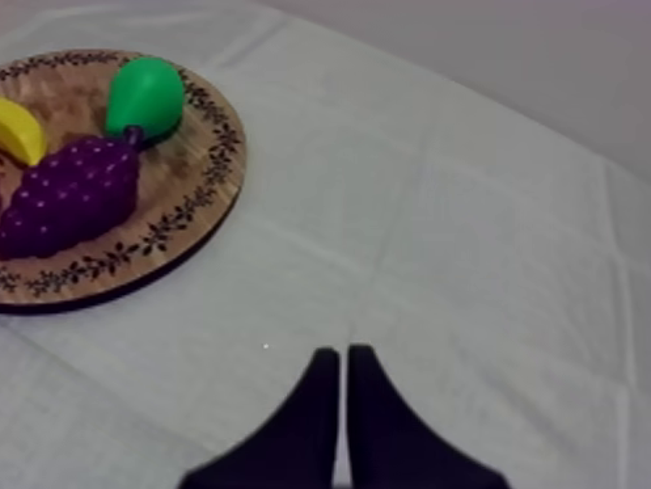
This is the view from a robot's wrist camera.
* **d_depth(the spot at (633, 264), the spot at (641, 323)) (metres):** 0.057
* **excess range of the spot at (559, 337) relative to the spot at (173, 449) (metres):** 0.106
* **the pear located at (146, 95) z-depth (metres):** 0.362
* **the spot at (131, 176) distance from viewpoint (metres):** 0.317
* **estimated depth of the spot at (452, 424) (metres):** 0.279
